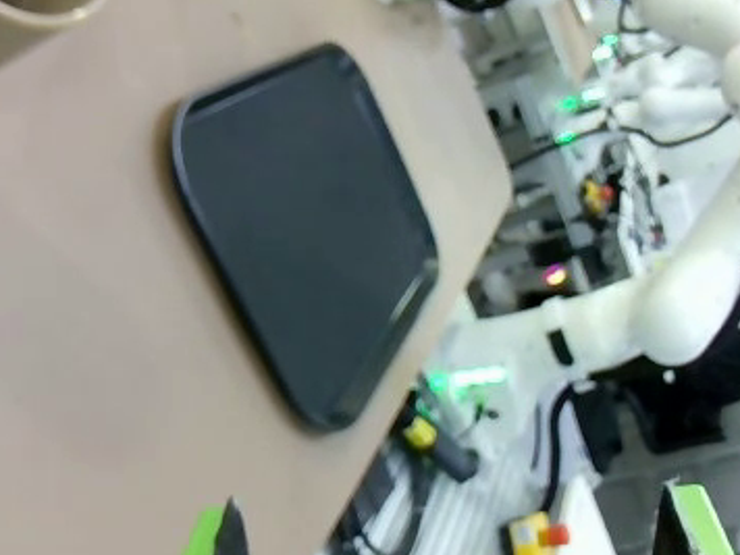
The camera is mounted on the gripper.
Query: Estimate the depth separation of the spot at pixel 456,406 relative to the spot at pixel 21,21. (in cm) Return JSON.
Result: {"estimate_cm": 86.3}
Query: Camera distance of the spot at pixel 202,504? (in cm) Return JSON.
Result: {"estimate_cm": 42.3}
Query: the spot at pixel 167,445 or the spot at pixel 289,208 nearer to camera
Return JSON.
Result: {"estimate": "spot at pixel 167,445"}
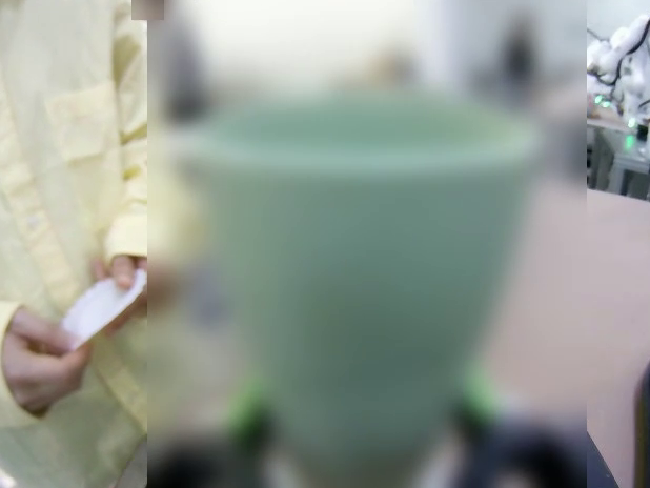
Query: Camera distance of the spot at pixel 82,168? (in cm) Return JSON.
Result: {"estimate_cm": 30.7}
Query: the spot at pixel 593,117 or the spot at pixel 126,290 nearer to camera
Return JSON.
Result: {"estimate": "spot at pixel 126,290"}
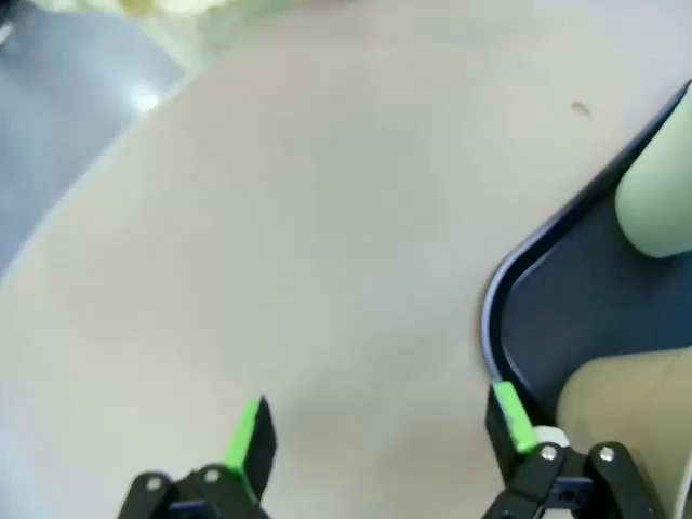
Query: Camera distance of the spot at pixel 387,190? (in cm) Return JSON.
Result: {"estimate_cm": 25.8}
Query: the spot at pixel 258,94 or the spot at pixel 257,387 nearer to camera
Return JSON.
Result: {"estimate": "spot at pixel 257,387"}
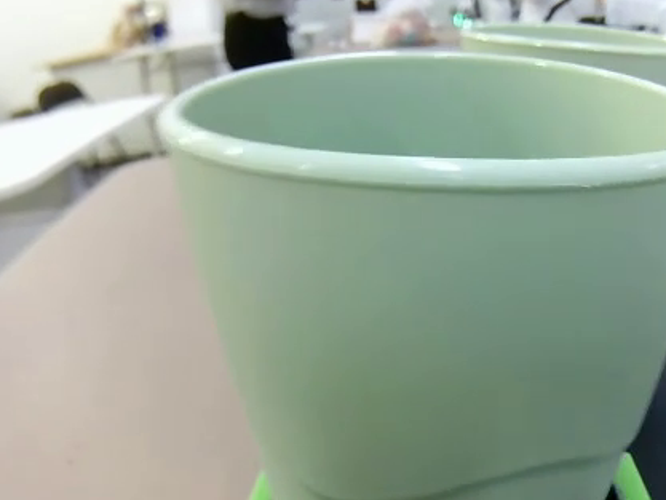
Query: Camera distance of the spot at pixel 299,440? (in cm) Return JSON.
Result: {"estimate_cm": 8.3}
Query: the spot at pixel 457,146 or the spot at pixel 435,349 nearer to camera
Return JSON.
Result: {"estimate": "spot at pixel 435,349"}
